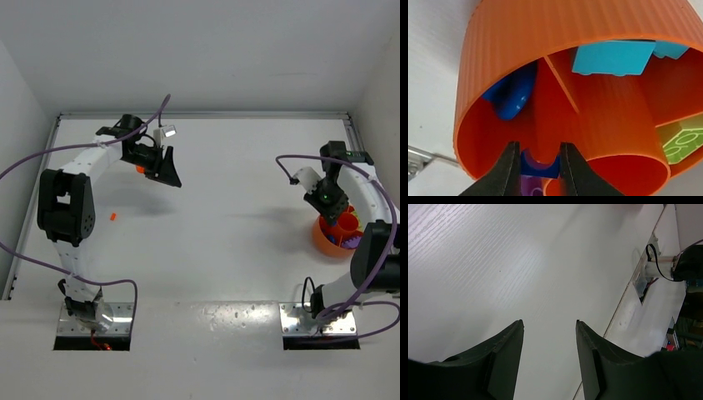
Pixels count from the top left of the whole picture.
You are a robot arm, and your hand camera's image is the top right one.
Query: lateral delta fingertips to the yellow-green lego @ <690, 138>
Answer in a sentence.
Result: The off-center distance of the yellow-green lego @ <690, 138> from the gripper centerline is 8.5 centimetres right.
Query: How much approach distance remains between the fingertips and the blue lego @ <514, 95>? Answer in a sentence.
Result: Depth-wise, along the approach, the blue lego @ <514, 95> lies in front of the fingers by 5.1 centimetres.
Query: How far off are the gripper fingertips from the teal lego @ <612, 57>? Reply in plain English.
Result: Straight-line range from the fingertips to the teal lego @ <612, 57>: 4.7 centimetres.
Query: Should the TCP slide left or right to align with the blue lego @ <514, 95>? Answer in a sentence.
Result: Relative to the gripper, the blue lego @ <514, 95> is on the left.
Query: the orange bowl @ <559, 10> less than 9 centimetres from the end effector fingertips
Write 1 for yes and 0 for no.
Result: 1
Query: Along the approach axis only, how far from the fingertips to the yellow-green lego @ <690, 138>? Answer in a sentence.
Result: The approach-axis offset between the TCP and the yellow-green lego @ <690, 138> is 3.0 centimetres.
